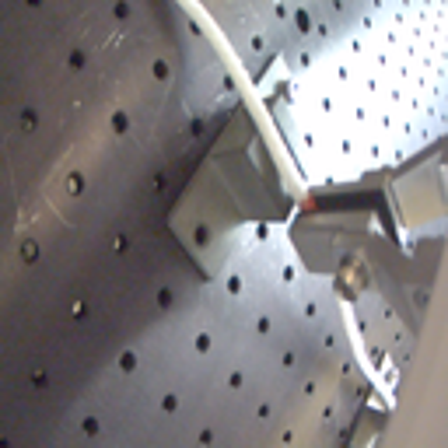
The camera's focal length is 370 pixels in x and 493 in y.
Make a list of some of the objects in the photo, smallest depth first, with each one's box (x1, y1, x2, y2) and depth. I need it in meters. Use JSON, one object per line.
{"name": "white cable", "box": [178, 0, 308, 203], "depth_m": 0.135}
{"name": "gray metal bracket", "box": [168, 56, 294, 276], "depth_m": 0.153}

